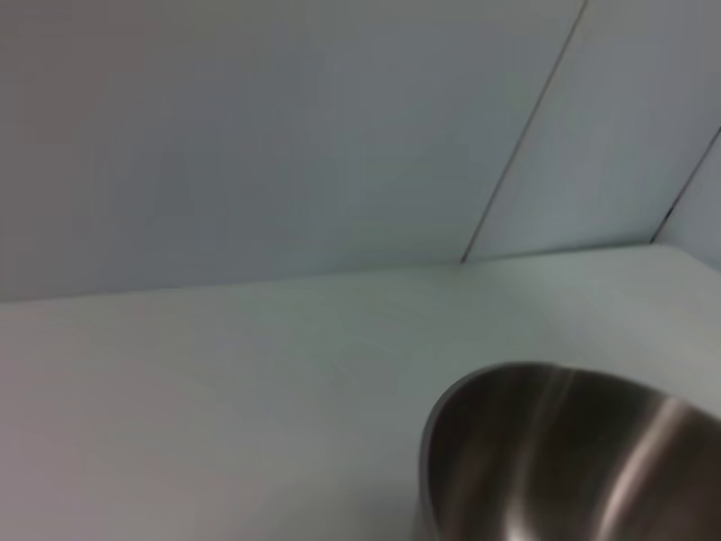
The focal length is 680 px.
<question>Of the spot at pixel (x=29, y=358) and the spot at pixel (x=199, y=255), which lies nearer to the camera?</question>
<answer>the spot at pixel (x=29, y=358)</answer>
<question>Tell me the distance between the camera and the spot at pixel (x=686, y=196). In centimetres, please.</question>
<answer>84.5 cm</answer>
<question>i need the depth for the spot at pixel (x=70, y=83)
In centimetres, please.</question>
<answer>32.1 cm</answer>
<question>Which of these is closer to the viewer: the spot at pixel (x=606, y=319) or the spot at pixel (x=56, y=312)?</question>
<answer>the spot at pixel (x=56, y=312)</answer>
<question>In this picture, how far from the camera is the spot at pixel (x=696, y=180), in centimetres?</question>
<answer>83.4 cm</answer>
